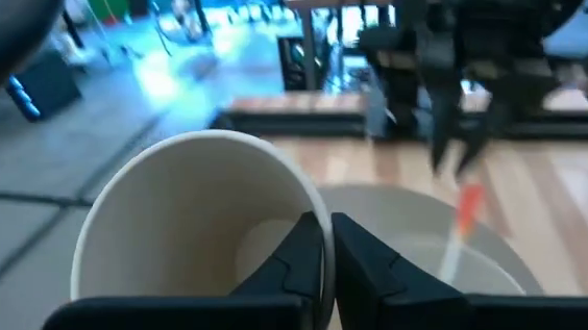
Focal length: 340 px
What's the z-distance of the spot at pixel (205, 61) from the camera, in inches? around 147.4 in
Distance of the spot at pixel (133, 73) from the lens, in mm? around 3724 mm
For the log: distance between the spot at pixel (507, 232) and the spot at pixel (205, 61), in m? around 3.755 m
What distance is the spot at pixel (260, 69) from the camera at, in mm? around 3358 mm
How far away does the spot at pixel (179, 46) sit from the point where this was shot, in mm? around 4313 mm
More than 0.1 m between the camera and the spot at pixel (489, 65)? yes
